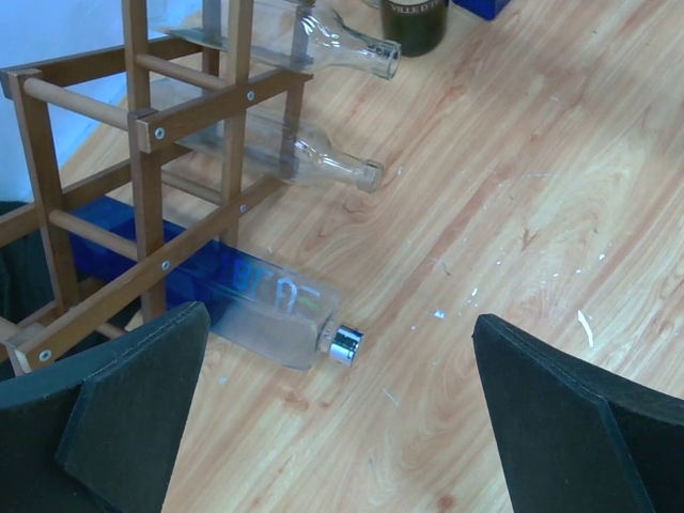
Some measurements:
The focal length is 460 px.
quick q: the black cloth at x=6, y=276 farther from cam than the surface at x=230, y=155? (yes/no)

yes

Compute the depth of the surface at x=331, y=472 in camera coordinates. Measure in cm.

roughly 43.9 centimeters

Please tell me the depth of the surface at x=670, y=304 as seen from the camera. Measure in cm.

roughly 42.4 centimeters

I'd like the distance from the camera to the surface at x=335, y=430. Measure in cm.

roughly 44.8 centimeters

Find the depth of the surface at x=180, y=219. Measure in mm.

roughly 524 millimeters

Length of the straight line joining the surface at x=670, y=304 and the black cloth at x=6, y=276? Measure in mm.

roughly 655 millimeters

